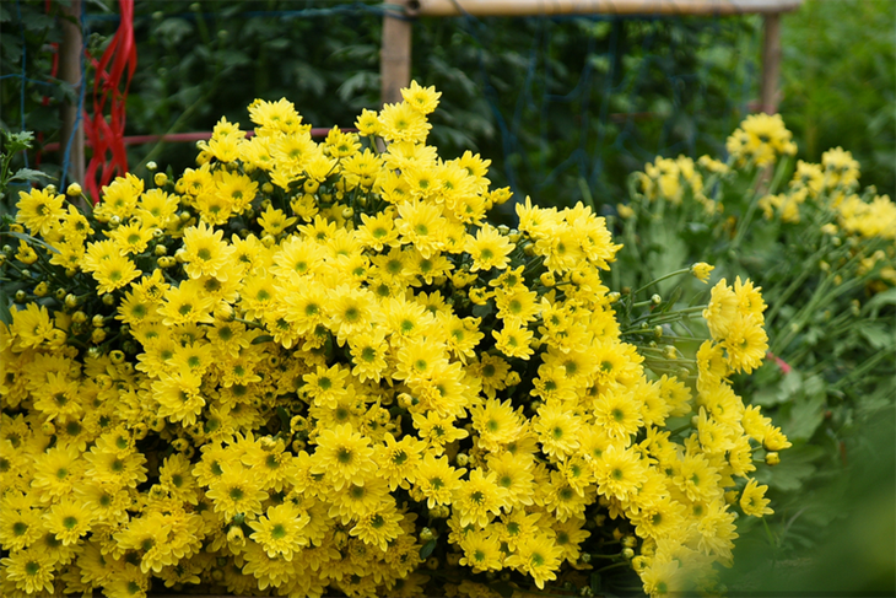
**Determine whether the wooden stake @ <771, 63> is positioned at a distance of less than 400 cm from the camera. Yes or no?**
yes

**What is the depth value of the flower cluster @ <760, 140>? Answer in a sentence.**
Measured from the camera, the flower cluster @ <760, 140> is 179 cm away.

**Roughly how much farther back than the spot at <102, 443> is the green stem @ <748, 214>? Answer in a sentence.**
Measured from the camera, the green stem @ <748, 214> sits behind the spot at <102, 443> by 55 cm.

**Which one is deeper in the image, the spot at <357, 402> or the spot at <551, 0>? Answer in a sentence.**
For the spot at <551, 0> versus the spot at <357, 402>, the deeper object is the spot at <551, 0>.

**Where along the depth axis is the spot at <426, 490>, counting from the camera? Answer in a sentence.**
The spot at <426, 490> lies at roughly 115 cm from the camera.

